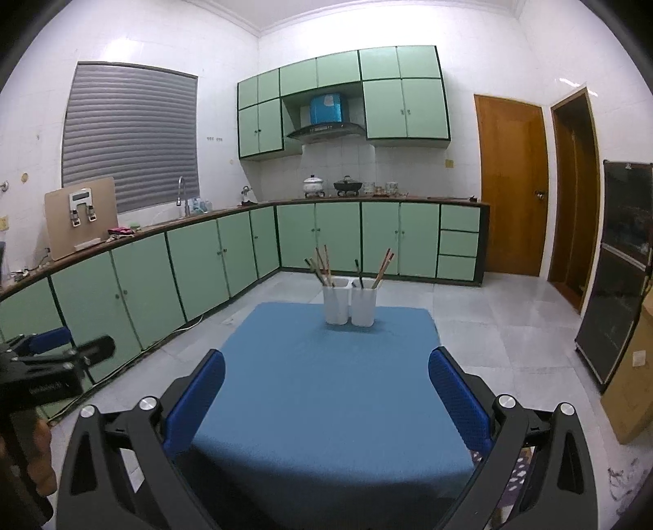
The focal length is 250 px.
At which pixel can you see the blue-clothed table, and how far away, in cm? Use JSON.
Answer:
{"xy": [326, 391], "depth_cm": 47.6}

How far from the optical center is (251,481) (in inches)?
12.03

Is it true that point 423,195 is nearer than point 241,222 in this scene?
No

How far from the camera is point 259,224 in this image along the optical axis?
7.864 feet

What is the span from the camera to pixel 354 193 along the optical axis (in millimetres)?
2533

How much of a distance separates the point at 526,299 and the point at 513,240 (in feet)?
2.780

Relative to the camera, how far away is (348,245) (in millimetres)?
2460

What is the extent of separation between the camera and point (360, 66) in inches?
71.08

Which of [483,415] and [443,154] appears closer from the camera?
[483,415]

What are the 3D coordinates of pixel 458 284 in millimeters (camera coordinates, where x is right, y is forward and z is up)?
(1258, 2162, -60)

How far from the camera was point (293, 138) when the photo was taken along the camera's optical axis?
2400 mm

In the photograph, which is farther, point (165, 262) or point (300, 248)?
point (300, 248)

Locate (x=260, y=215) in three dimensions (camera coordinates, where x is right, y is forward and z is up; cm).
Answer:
(-65.7, 240.4, 62.4)

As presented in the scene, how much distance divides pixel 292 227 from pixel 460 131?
2.151 metres

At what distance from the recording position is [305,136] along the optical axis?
2.357 metres

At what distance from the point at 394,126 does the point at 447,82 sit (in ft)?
3.380

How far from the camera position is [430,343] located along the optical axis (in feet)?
1.960

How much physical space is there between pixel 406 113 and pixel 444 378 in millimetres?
2451
